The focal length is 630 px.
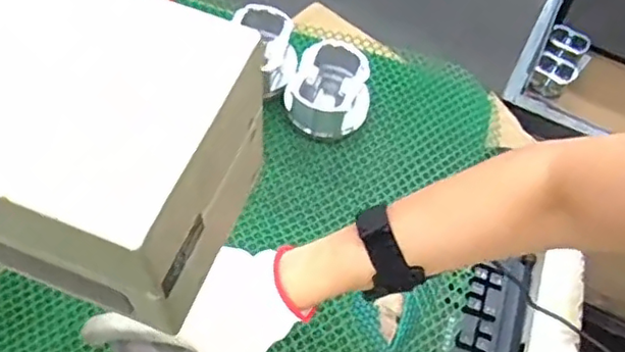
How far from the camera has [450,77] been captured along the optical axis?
78.7cm

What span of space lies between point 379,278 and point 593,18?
1.441 meters

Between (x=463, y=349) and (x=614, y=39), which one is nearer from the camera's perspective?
(x=463, y=349)

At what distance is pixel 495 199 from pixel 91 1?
0.263m

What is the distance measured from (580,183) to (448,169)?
35.7 cm

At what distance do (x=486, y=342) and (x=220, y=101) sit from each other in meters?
0.562

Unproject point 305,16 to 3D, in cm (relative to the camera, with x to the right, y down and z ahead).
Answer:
(-2.1, -47.7, 192.4)

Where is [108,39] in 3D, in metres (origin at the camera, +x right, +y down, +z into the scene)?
(-0.074, -0.050, 0.233)

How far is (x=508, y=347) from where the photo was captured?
69.6 cm

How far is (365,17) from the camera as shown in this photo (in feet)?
7.641

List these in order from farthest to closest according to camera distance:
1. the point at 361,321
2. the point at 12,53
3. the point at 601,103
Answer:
1. the point at 601,103
2. the point at 361,321
3. the point at 12,53

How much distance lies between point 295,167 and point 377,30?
173.7cm

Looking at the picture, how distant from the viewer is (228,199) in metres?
0.271

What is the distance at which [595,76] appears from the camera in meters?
1.634

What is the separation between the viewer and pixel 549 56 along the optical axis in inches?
62.73

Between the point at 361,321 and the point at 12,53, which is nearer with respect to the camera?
the point at 12,53

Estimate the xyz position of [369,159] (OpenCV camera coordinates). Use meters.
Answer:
(0.064, -0.018, 0.712)

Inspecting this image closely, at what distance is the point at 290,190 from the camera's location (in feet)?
2.248

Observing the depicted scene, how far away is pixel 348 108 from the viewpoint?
686mm

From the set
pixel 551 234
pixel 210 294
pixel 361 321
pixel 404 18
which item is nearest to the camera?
pixel 551 234

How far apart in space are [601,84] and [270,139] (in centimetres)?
120.7

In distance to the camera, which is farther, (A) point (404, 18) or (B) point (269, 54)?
(A) point (404, 18)

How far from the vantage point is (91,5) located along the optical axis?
23.9 centimetres
